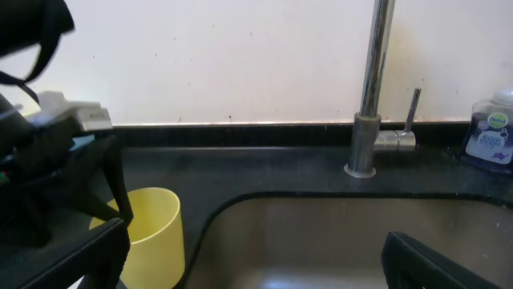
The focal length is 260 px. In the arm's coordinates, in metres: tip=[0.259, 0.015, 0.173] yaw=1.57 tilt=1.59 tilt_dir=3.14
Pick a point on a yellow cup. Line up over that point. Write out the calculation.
Yellow cup: at (154, 267)
Spot straight below the gripper: below the image
Offset right in the image ≈ -0.099 m
Offset up in the image ≈ 0.082 m
Image right, in the arm's axes = (cos(yaw), sin(yaw)) = (cos(1.57), sin(1.57)) = (0.001, 1.000)
Image up, in the arm's axes = (-sin(yaw), cos(yaw)) = (-1.000, 0.001)
Move = offset right · image right + offset up · image up = -0.099 · (0.001, 1.000) + 0.082 · (-1.000, 0.001) = (-0.082, -0.099) m
Target = tip + move = (0.259, 0.015) + (-0.082, -0.099) = (0.177, -0.084) m
Distance to move = √((-0.082)² + (-0.099)²) = 0.129 m
Lined up before the move (within 0.02 m)? 0.129 ≥ 0.02, so no
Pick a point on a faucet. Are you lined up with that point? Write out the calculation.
Faucet: at (371, 140)
Spot straight below the gripper: below the image
Offset right in the image ≈ 0.163 m
Offset up in the image ≈ 0.292 m
Image right, in the arm's axes = (cos(yaw), sin(yaw)) = (cos(1.57), sin(1.57)) = (0.001, 1.000)
Image up, in the arm's axes = (-sin(yaw), cos(yaw)) = (-1.000, 0.001)
Move = offset right · image right + offset up · image up = 0.163 · (0.001, 1.000) + 0.292 · (-1.000, 0.001) = (-0.292, 0.163) m
Target = tip + move = (0.259, 0.015) + (-0.292, 0.163) = (-0.033, 0.178) m
Distance to move = √((-0.292)² + 0.163²) = 0.334 m
Lined up (within 0.02 m)? 0.334 ≥ 0.02, so no
